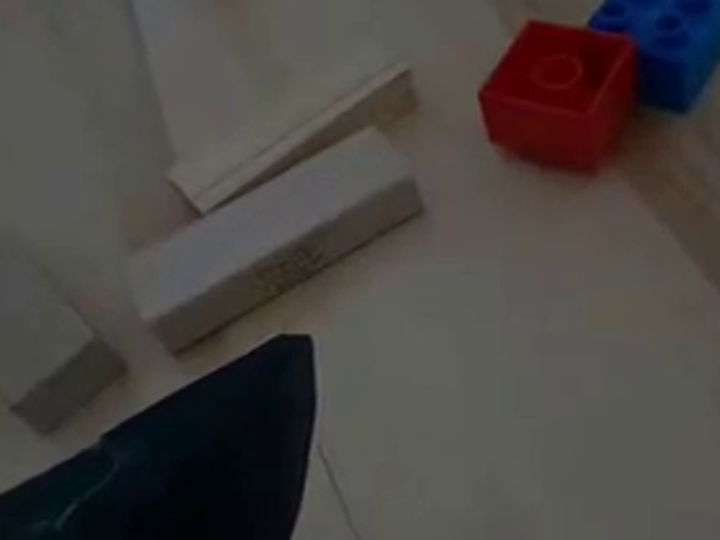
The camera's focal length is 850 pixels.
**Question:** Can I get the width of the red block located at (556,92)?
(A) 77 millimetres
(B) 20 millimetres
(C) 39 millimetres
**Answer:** (C) 39 millimetres

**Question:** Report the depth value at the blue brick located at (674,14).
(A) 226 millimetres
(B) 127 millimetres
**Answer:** (A) 226 millimetres

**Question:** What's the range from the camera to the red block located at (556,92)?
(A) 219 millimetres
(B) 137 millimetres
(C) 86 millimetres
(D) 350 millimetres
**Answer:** (A) 219 millimetres

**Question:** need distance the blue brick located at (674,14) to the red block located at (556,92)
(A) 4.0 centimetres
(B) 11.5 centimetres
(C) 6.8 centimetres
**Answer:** (A) 4.0 centimetres

